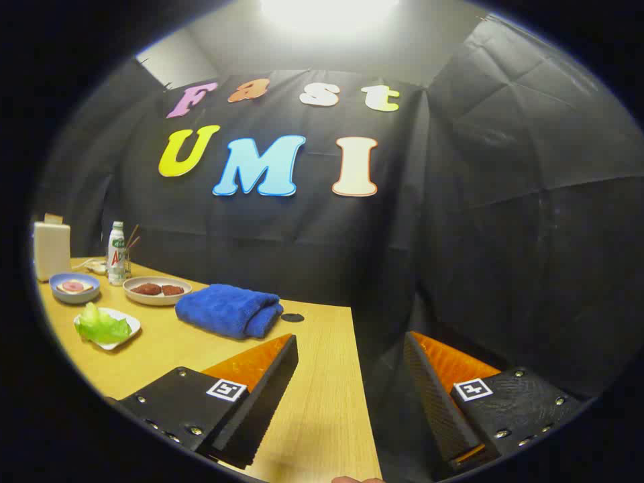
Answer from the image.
- the surface at [283, 186]/the table at [318, 376] farther from lens: surface at [283, 186]
- deeper object, the surface at [400, 302] vs the surface at [447, 229]: surface at [400, 302]
- distance from camera to the surface at [206, 114] (cm): 79.2
